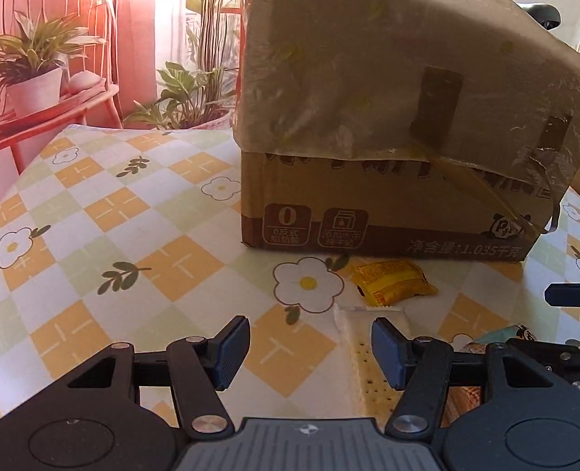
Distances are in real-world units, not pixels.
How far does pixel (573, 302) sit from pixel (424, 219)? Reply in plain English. About 14.3 centimetres.
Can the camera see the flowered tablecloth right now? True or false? True
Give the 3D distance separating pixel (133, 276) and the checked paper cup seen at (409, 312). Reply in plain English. There isn't a checked paper cup in this view.
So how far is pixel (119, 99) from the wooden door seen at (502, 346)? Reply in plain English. This photo doesn't show any wooden door.
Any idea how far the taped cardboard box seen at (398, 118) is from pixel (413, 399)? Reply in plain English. I get 17.8 centimetres.
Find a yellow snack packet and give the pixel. (391, 284)
